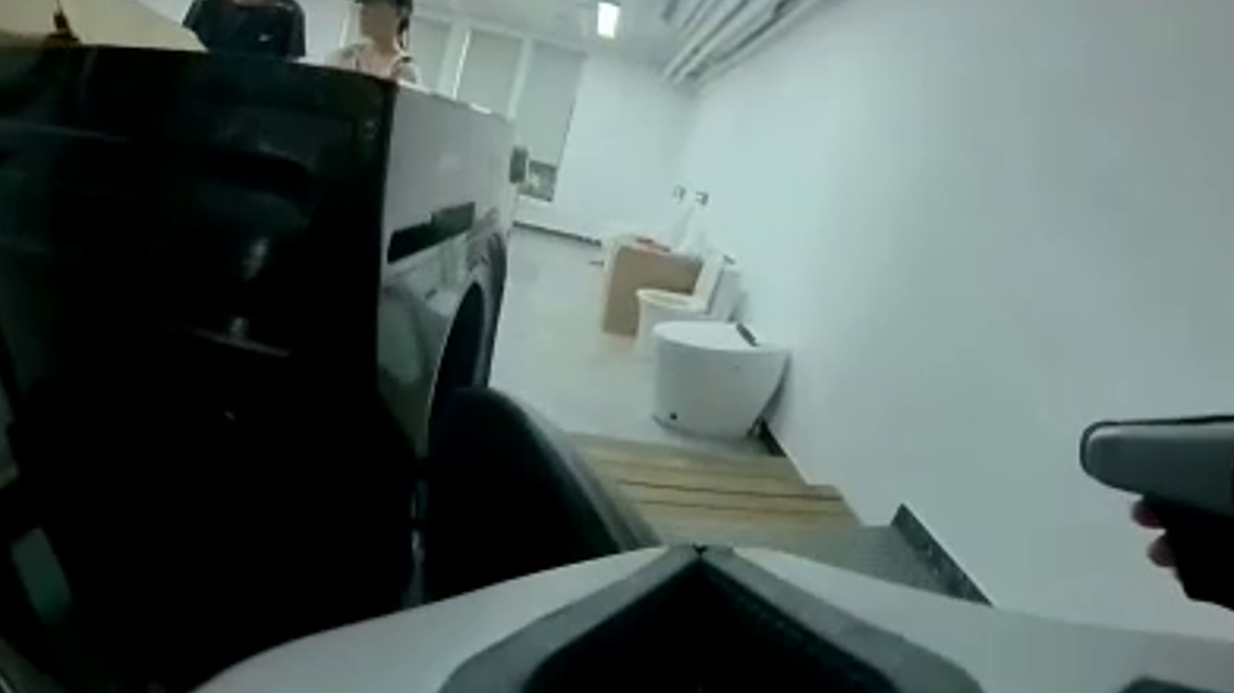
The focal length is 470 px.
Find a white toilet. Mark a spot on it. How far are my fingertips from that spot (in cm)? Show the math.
Where the fingertips would meet: pixel (722, 541), depth ~ 11.0 cm
White toilet: pixel (706, 370), depth ~ 209.3 cm
Forward = object depth - fingertip depth = 209.3 - 11.0 = 198.3 cm
Right of the fingertips ~ 6.8 cm
Down from the fingertips ~ 15.1 cm
Straight-line distance = sqrt(forward**2 + right**2 + down**2) = sqrt(198.3**2 + 6.8**2 + 15.1**2) = 199.0 cm
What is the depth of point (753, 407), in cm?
222.9
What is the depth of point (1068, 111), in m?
1.028
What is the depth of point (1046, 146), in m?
1.099
